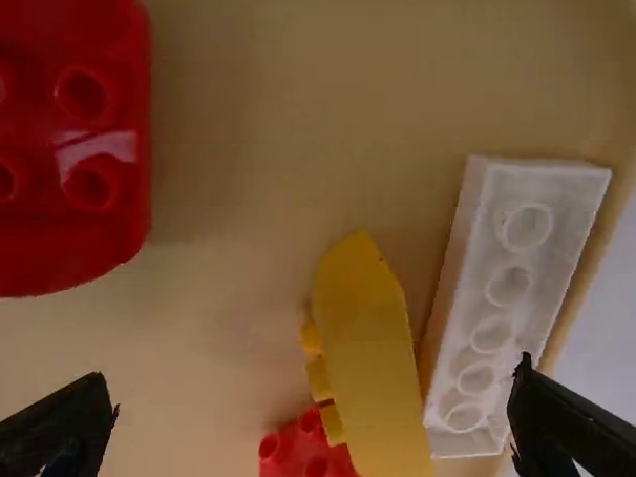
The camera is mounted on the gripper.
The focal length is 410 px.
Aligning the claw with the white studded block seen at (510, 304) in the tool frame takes 5.4 cm to the right and 0.9 cm up.
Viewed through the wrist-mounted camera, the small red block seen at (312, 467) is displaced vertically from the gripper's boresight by 3.6 cm down.
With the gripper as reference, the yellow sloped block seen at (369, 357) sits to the right.
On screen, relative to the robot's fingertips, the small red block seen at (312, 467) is lower.
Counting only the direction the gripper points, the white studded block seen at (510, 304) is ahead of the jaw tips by 2.2 cm.
